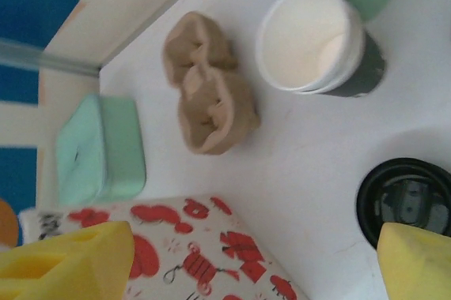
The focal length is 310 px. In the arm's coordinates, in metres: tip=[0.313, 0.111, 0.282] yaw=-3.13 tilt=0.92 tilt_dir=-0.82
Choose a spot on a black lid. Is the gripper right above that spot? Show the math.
Black lid: pixel (408, 191)
Going straight down, the gripper lands at: (433, 198)
Offset right in the image ≈ -0.020 m
Offset up in the image ≈ 0.005 m
Image right, in the arm's axes = (cos(yaw), sin(yaw)) = (cos(-3.13), sin(-3.13)) = (-1.000, -0.012)
Image up, in the arm's axes = (-sin(yaw), cos(yaw)) = (0.012, -1.000)
Move = offset right × image right + offset up × image up = -0.020 × (-1.000, -0.012) + 0.005 × (0.012, -1.000) = (0.020, -0.005) m
New position = tip + move = (0.313, 0.111) + (0.020, -0.005) = (0.333, 0.106) m
Length of the move = √(0.020² + (-0.005)²) = 0.021 m
Lined up (within 0.02 m)? 0.021 ≥ 0.02, so no
